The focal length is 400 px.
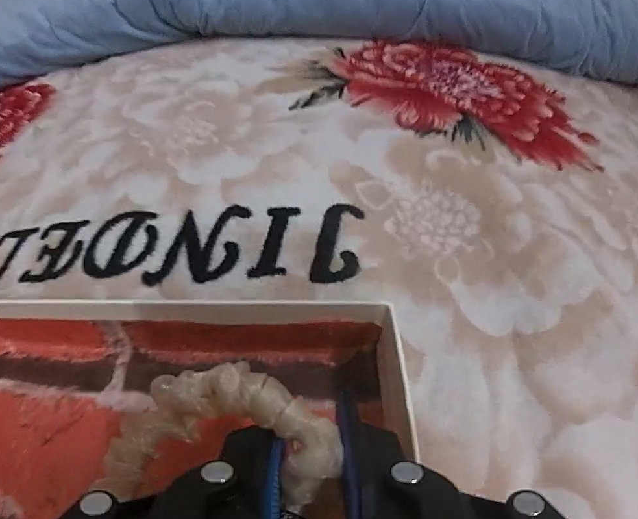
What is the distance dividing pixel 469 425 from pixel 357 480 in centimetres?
9.6

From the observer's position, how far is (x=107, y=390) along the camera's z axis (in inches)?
5.97

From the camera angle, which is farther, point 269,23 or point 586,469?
point 269,23

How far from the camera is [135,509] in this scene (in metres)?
0.064

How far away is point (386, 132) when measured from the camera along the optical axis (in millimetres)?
279

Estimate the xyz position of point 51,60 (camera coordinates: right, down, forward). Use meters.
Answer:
(-0.363, -0.285, 0.410)

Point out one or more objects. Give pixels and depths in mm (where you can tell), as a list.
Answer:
- flowered blanket [503,288]: 190 mm
- cream twisted band [237,392]

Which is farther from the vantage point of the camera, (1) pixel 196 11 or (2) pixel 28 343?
(1) pixel 196 11

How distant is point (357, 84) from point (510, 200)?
190 mm

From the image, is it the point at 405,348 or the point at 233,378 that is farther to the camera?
the point at 405,348

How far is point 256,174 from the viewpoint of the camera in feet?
0.812

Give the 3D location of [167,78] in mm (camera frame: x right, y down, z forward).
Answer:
(-154, -190, 365)

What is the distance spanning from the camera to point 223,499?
0.068 m

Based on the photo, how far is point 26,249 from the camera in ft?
0.688

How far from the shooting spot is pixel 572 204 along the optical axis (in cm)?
23.6

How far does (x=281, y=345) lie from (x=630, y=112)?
544 millimetres

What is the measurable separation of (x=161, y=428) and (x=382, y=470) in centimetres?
6.8

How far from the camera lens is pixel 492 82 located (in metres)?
0.372
